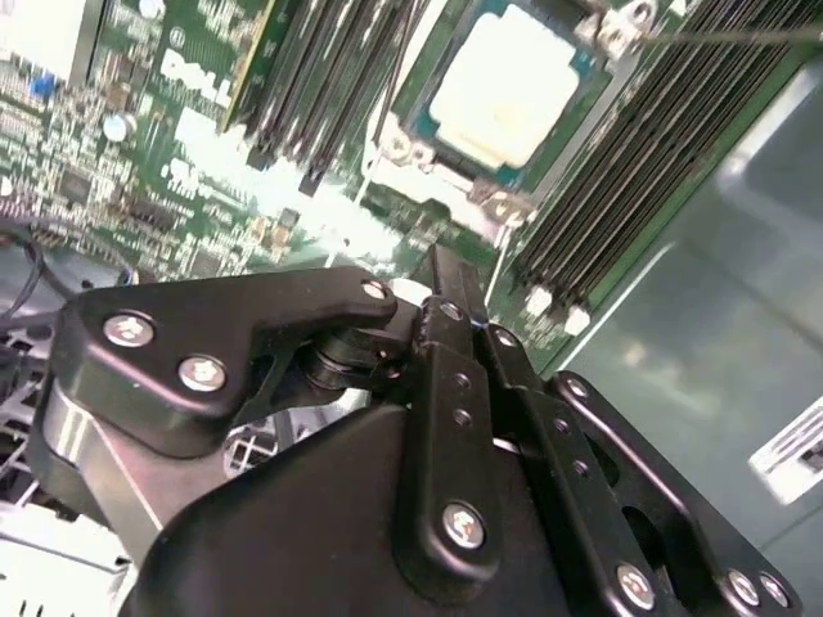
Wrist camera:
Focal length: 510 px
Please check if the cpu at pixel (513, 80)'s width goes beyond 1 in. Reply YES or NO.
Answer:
YES
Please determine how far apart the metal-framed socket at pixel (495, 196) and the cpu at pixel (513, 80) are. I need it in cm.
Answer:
about 4.3 cm
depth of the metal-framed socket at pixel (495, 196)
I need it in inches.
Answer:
about 8.0 in
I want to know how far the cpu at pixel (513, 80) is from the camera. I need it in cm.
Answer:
about 18.2 cm
